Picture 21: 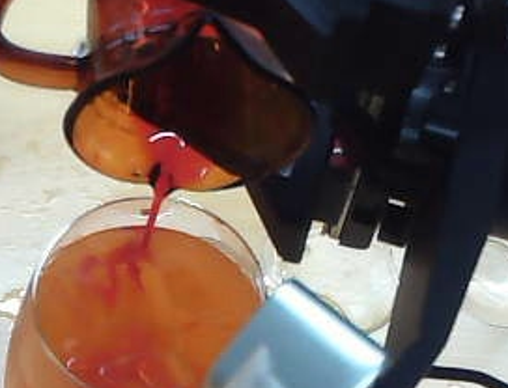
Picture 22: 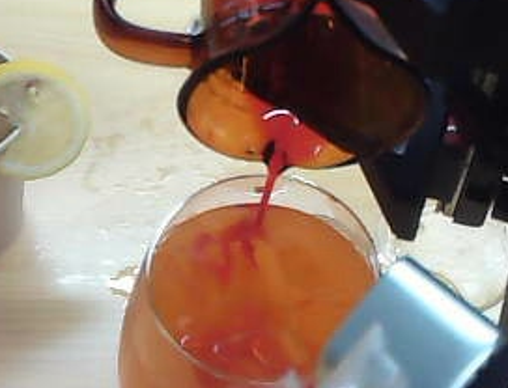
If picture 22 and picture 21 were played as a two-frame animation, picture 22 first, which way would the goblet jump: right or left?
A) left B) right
A)
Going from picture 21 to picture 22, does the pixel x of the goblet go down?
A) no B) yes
A)
